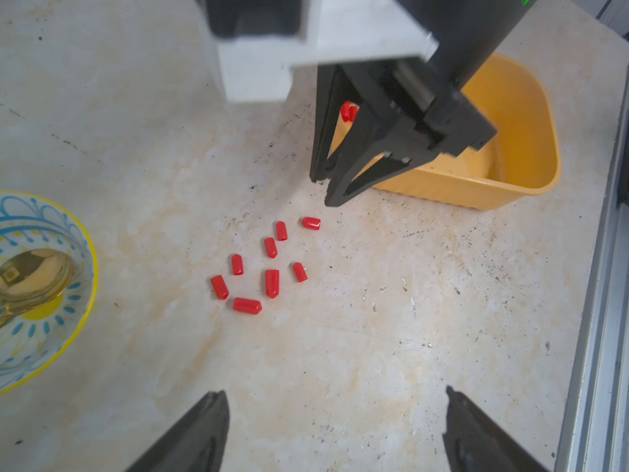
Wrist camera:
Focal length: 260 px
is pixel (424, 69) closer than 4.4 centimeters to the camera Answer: No.
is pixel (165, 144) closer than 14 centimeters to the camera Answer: No.
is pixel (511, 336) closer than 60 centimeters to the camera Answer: Yes.
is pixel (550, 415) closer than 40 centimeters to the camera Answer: Yes.
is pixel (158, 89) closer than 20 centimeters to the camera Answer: No.
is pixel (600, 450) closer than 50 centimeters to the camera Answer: Yes.
